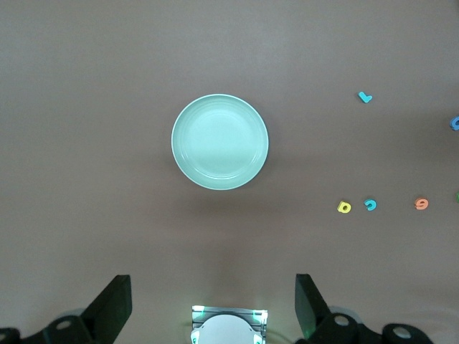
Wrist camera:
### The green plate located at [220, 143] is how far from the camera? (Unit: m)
~0.587 metres.

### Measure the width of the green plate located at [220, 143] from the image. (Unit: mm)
~199 millimetres.

